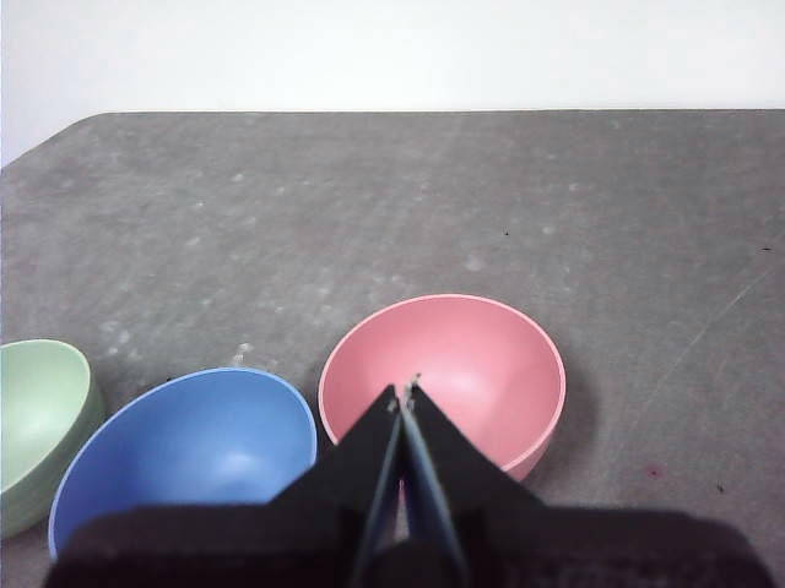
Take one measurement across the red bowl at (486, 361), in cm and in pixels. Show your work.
Real size ≈ 14.8 cm
Edge pixels: (331, 354), (563, 401)
Apparent size = √((563 - 331)² + (401 - 354)²) = 237 px
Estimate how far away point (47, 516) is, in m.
0.358
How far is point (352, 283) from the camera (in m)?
0.524
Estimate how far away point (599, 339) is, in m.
0.433
